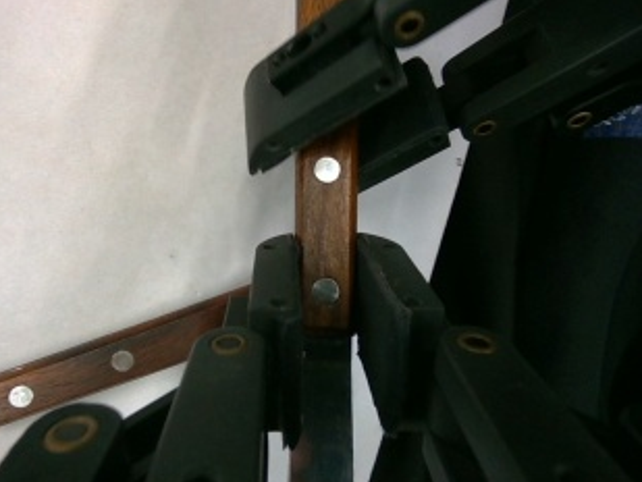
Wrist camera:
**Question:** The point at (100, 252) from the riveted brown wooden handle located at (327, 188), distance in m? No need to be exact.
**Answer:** They're about 0.08 m apart.

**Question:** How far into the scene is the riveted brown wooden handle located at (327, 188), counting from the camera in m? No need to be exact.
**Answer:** It's 0.09 m away.

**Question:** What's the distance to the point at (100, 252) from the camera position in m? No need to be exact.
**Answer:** 0.13 m from the camera.

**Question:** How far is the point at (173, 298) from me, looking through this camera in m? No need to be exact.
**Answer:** Roughly 0.13 m.

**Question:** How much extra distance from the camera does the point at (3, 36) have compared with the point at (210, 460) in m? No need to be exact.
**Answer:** Just about 0.07 m.

